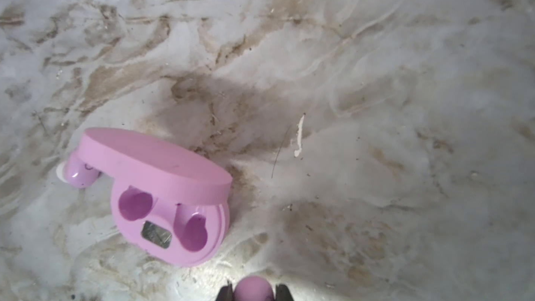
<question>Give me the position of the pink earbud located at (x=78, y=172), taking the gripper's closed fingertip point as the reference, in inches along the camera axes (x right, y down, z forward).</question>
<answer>(-3.6, -1.6, 1.5)</answer>
